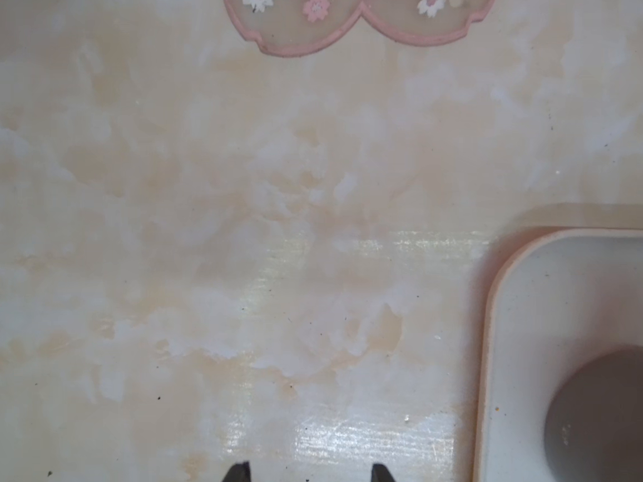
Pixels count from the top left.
The real-world distance between point (435, 132) and the tray at pixel (534, 346) is approximately 100 mm.
The tray at pixel (534, 346) lies at roughly 168 mm from the camera.
The depth of point (439, 323) is 171 mm.
